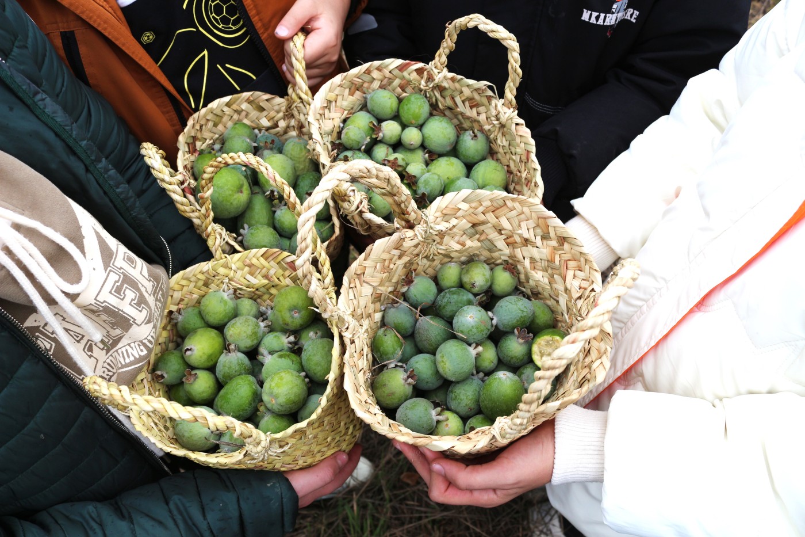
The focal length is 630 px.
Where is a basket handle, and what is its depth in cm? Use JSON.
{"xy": [177, 412], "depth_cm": 48.4}
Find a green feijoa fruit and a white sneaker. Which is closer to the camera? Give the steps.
Green feijoa fruit: at (229, 193), depth ≈ 67.0 cm
White sneaker: at (355, 478), depth ≈ 85.5 cm
Comparison: 67.0 < 85.5
Closer to the camera: green feijoa fruit
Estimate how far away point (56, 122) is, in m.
0.527
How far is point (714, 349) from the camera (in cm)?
48.4
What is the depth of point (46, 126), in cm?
52.5
